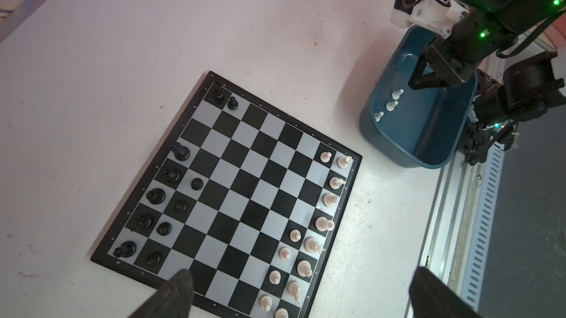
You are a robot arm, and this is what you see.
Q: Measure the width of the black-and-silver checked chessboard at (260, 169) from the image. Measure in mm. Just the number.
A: 284
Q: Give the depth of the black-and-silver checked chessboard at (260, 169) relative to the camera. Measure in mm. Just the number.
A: 356
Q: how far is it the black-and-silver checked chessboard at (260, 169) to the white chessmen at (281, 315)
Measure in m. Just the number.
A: 0.187
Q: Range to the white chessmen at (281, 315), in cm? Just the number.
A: 31.2
